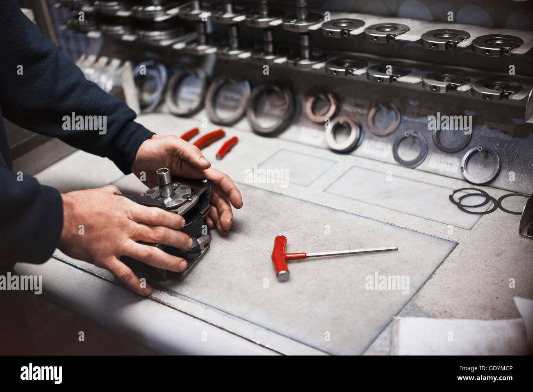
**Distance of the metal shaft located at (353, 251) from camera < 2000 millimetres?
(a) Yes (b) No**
a

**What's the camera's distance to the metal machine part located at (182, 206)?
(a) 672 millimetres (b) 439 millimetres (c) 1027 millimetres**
c

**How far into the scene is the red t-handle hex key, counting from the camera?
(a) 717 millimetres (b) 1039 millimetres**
b

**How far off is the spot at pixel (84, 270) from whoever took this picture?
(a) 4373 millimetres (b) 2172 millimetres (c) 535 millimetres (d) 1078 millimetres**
d

